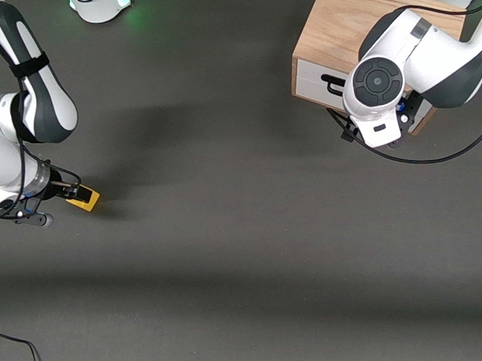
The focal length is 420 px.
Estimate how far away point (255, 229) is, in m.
1.038
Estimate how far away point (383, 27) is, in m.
0.628
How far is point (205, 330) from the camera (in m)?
0.963
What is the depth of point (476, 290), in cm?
96.3
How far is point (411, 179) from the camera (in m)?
1.060
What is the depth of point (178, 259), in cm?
101.7
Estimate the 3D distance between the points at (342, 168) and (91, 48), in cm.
80.0
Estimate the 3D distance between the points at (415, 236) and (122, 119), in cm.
81.4
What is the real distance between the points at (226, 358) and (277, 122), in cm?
58.0
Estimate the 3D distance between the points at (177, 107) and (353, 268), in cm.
61.9
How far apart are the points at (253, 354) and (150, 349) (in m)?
0.233
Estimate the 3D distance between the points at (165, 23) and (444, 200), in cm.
91.3
